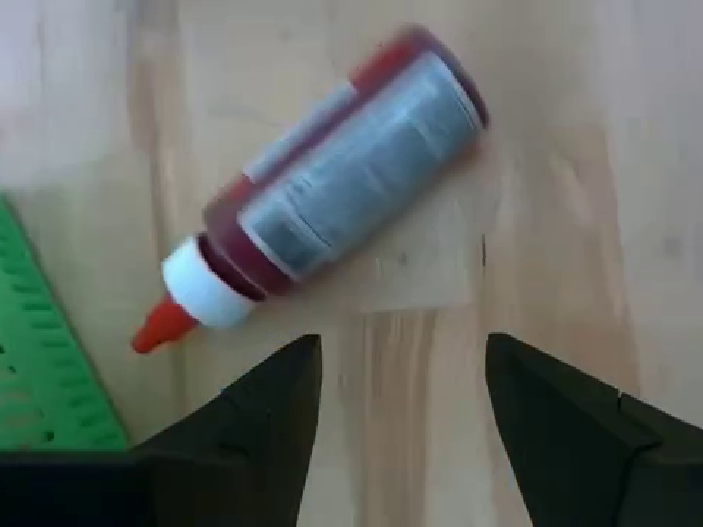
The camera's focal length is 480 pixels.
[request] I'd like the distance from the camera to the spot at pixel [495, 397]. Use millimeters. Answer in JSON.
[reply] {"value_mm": 99}
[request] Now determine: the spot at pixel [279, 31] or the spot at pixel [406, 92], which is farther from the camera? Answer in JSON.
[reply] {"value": "spot at pixel [279, 31]"}
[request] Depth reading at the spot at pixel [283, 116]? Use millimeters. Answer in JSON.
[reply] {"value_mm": 157}
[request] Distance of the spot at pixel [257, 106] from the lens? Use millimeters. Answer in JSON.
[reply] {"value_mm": 159}
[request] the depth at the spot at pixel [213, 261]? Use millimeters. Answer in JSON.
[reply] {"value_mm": 127}
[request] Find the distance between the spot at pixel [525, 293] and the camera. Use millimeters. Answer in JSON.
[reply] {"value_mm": 139}
